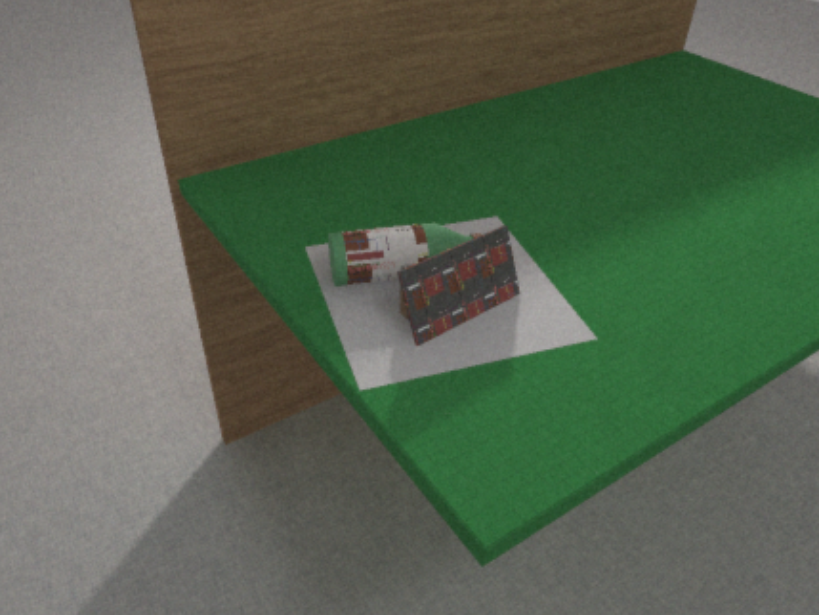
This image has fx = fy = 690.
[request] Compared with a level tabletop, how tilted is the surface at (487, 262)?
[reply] approx. 66 degrees
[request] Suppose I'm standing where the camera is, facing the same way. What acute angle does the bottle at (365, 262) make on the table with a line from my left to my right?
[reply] approx. 13 degrees
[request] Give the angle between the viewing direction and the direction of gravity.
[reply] approx. 51 degrees
